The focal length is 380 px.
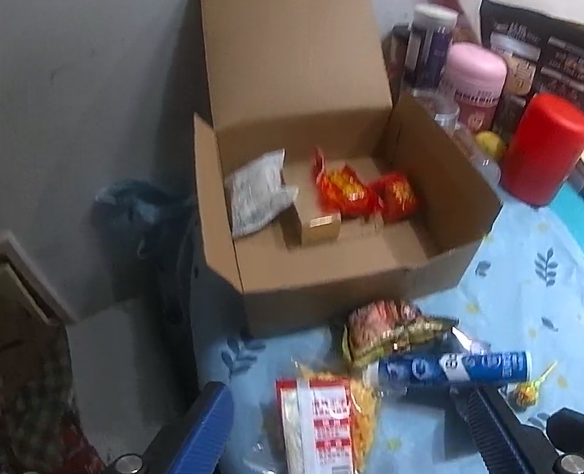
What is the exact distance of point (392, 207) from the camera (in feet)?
1.429

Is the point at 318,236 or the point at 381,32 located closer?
the point at 318,236

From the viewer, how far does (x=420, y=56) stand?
447 millimetres

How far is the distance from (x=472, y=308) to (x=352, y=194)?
184 millimetres

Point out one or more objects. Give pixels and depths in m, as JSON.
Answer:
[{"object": "open cardboard box", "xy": [349, 263], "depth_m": 0.410}, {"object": "red-and-white noodle packet", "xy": [321, 449], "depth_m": 0.251}, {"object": "green-pink snack bag", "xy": [392, 328], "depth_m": 0.305}]

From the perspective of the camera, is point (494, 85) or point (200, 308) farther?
point (494, 85)

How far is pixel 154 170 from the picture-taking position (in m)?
0.637

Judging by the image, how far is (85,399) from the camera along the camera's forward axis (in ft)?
1.931

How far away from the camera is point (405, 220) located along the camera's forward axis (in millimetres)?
448

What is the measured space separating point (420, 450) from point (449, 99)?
0.434 m

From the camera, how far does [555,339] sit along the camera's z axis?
13.08 inches

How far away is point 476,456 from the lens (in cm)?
26.2

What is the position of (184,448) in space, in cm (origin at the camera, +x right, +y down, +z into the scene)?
(-2.8, 5.0, 8.0)

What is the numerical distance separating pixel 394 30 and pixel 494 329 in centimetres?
45.6

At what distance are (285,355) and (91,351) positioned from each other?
518mm

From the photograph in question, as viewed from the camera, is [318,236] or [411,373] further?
[318,236]

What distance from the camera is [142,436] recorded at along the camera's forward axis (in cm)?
54.9

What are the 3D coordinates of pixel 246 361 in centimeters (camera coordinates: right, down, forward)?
(-4.4, 11.3, 33.7)
